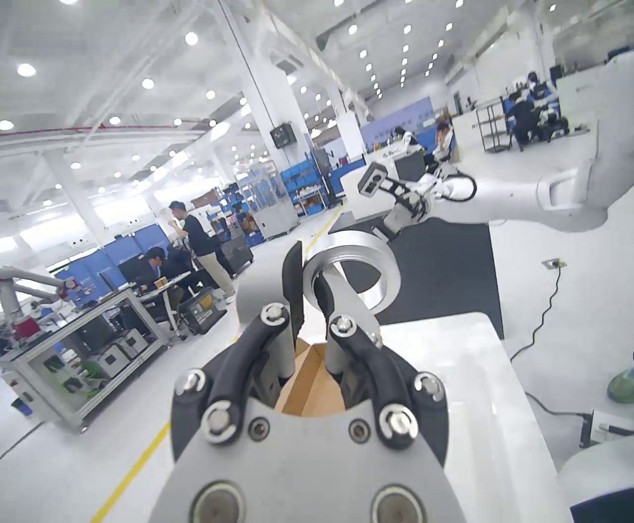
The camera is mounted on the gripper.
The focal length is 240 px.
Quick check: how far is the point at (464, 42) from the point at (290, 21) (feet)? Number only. 16.0
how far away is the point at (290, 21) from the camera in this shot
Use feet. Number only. 13.1
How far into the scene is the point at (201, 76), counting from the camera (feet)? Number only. 15.2
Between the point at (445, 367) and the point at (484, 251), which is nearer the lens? point at (445, 367)
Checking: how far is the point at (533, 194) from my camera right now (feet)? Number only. 1.6
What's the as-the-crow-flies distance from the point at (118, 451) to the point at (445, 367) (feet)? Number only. 8.1
